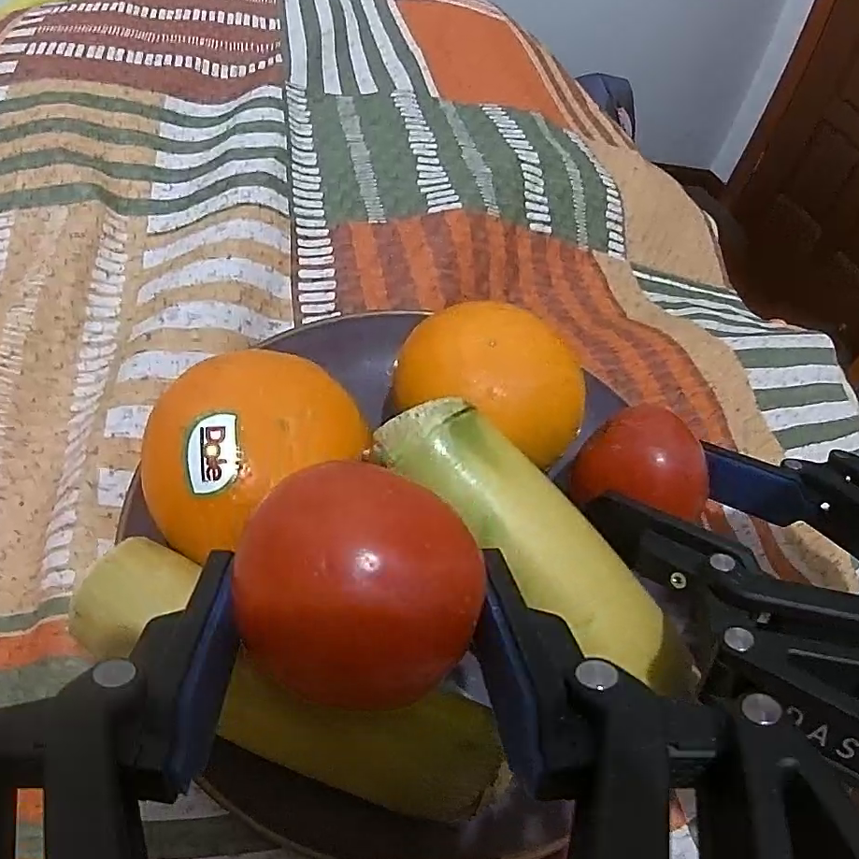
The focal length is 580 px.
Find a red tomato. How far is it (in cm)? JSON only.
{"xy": [359, 580], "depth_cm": 9.2}
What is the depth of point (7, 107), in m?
0.244
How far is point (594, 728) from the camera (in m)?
0.066
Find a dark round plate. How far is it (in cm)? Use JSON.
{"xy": [328, 825], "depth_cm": 12.0}
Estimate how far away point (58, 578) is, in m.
0.151
